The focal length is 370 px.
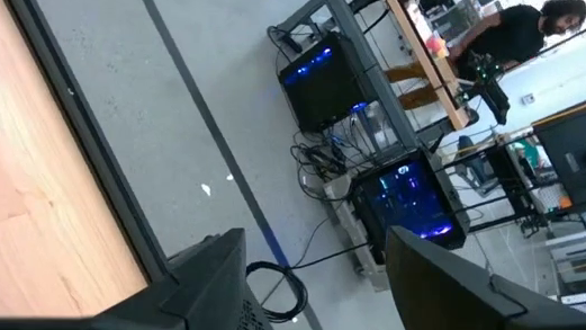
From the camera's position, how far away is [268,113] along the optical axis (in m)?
2.202

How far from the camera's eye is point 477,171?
2.509 metres

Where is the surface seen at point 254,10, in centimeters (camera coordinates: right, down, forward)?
(-27.4, -109.0, 260.8)

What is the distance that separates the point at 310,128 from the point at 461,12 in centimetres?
165.1

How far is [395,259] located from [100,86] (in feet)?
4.975

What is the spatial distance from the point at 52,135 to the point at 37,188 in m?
0.055

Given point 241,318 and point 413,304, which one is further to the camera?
point 241,318

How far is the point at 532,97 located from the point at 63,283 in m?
3.958

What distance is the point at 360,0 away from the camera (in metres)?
2.490

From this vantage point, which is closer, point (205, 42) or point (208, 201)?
point (208, 201)

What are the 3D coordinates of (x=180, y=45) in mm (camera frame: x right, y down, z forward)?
(-572, -603, 1844)

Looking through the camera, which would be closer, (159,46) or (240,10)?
(159,46)

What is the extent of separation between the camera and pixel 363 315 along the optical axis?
6.857 feet

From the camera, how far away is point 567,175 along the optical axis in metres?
2.201

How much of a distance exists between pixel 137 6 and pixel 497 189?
7.892 ft

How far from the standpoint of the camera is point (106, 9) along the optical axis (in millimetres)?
1564

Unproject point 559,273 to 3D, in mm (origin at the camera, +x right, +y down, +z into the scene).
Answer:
(3017, 1226, 4144)

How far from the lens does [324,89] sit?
91.44 inches

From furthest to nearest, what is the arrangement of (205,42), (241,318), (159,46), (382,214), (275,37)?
(275,37) > (382,214) > (205,42) > (159,46) > (241,318)

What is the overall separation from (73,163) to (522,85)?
153.44 inches

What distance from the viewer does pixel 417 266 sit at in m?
0.084

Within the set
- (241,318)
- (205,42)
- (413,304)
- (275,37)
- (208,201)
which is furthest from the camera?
(275,37)

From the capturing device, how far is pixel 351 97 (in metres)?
2.240
